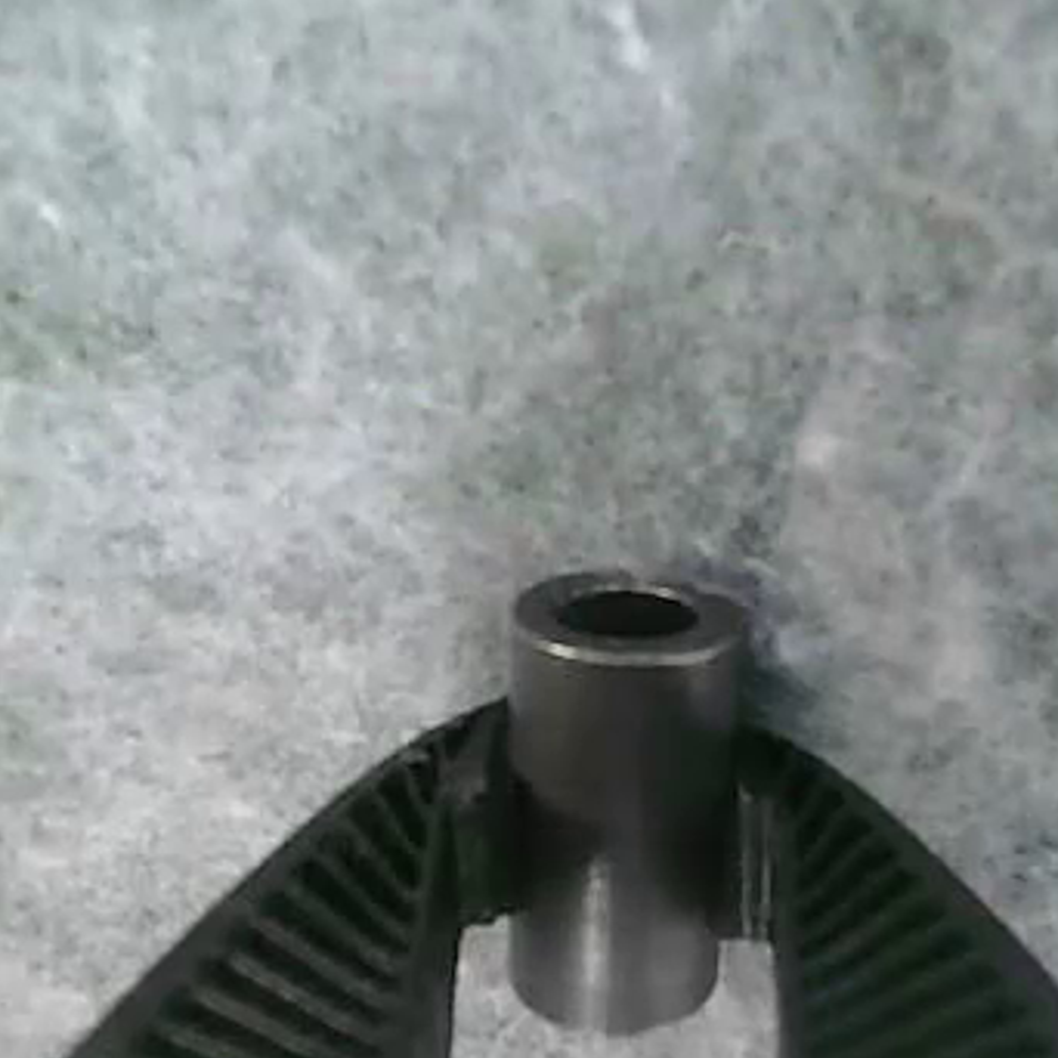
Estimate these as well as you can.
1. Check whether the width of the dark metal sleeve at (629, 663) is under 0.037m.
yes
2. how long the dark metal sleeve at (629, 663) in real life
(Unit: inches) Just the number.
1.4
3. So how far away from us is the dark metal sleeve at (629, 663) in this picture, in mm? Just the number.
104
